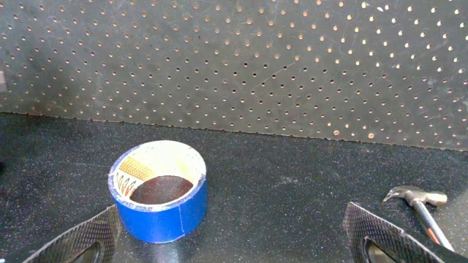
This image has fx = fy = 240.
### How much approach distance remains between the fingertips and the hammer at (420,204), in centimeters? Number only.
11.1

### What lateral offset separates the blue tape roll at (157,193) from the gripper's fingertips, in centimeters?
left: 9.3

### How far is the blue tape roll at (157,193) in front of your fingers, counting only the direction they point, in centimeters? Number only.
11.1

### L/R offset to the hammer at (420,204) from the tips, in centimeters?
right: 19.0

